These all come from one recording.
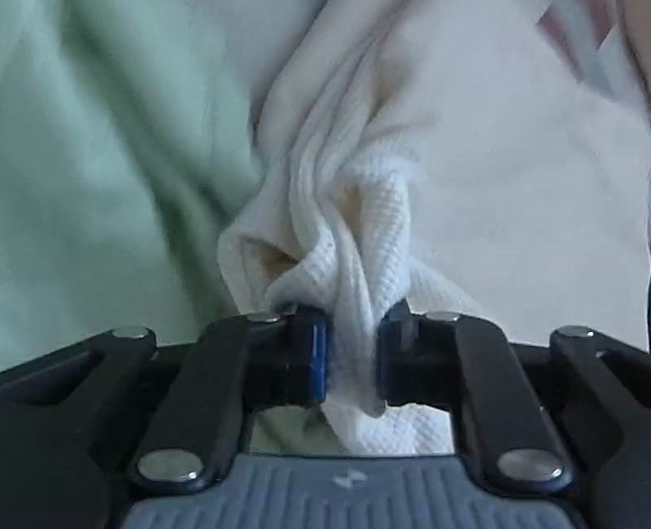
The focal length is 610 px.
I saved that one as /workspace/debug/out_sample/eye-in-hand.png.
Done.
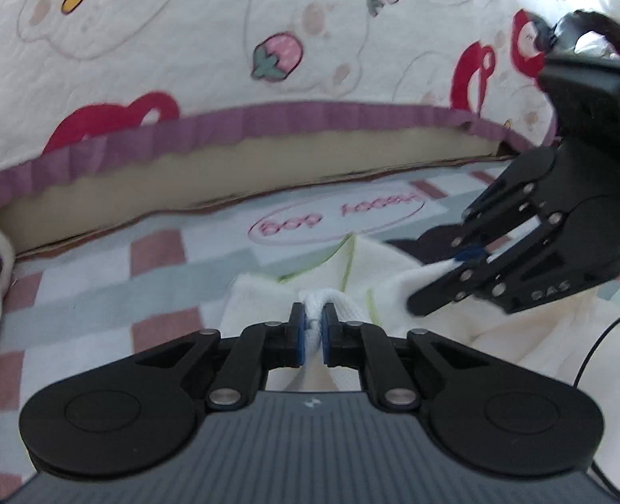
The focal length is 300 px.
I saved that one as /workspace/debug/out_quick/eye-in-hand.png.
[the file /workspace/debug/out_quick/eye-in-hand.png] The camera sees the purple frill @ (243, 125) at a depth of 36.2cm.
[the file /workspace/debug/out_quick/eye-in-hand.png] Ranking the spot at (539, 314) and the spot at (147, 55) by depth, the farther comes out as the spot at (147, 55).
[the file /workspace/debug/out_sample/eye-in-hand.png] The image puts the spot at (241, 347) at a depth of 9.6cm.
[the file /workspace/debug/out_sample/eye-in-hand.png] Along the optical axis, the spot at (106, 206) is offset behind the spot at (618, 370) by 7.2cm.
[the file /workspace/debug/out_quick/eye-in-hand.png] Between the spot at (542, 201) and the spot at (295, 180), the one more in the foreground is the spot at (542, 201).
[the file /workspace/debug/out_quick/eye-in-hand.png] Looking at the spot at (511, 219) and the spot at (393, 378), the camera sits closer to the spot at (393, 378).
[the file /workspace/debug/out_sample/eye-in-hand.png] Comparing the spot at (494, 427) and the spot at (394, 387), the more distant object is the spot at (394, 387).
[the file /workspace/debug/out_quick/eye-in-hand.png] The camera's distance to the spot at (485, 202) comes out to 18.7cm.
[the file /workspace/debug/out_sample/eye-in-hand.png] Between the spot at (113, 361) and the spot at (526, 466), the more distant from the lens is the spot at (113, 361).
